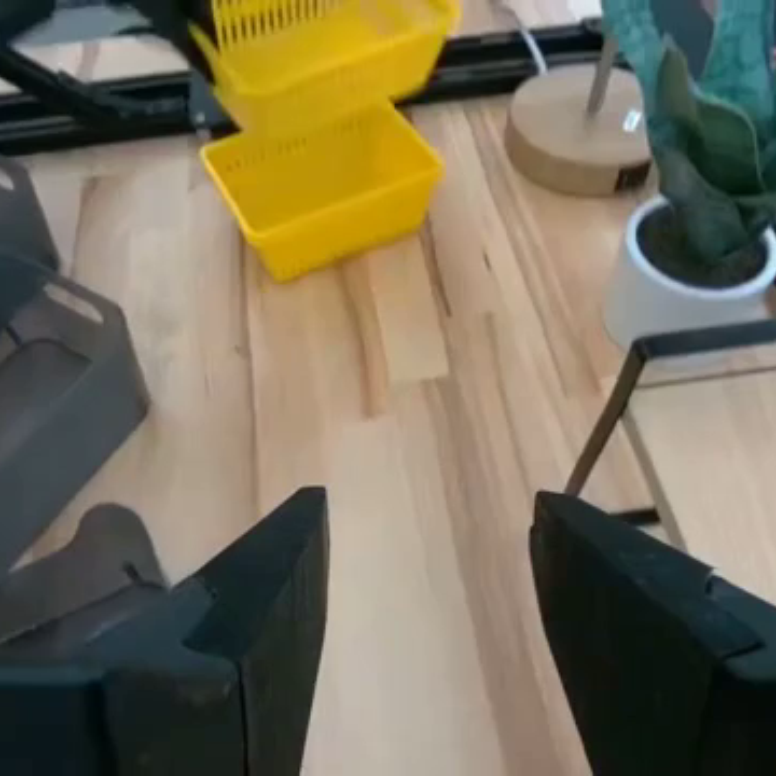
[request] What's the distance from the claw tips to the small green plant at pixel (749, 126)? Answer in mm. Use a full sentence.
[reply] The gap between the jaw tips and the small green plant at pixel (749, 126) is about 301 mm.
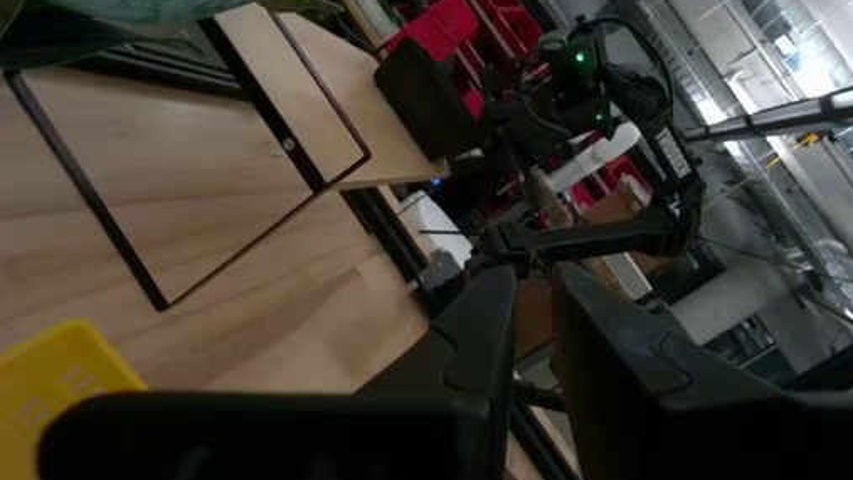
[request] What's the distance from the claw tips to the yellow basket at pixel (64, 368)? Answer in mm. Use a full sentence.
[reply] The gap between the jaw tips and the yellow basket at pixel (64, 368) is about 254 mm.
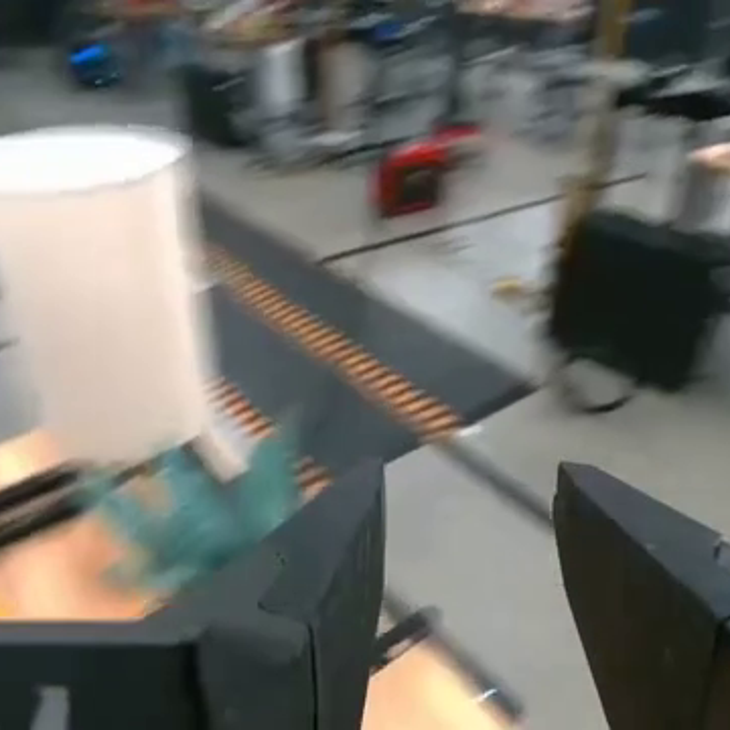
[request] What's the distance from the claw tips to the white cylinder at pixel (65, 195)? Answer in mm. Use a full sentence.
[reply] The gap between the jaw tips and the white cylinder at pixel (65, 195) is about 438 mm.
